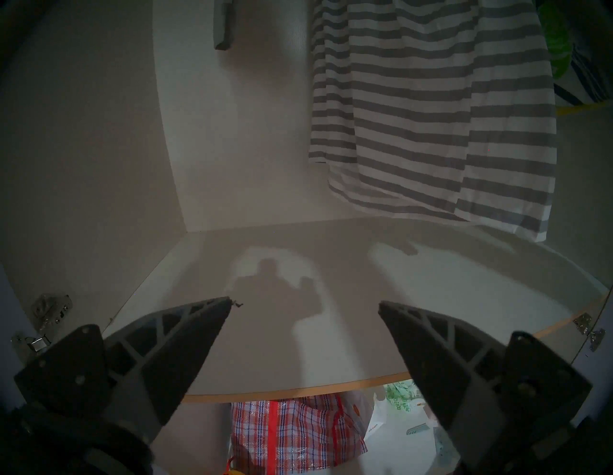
If you stretched a string from pixel (186, 139) straight to pixel (408, 172), how long would it be?
(a) 25.3 centimeters
(b) 11.6 centimeters
(c) 5.3 centimeters
(d) 55.1 centimeters
Answer: d
hey which is further back, pixel (261, 223) or pixel (408, 172)
(a) pixel (261, 223)
(b) pixel (408, 172)
Answer: a
For this image, is pixel (186, 139) less than 100 centimeters away from the camera?
(a) No
(b) Yes
Answer: b
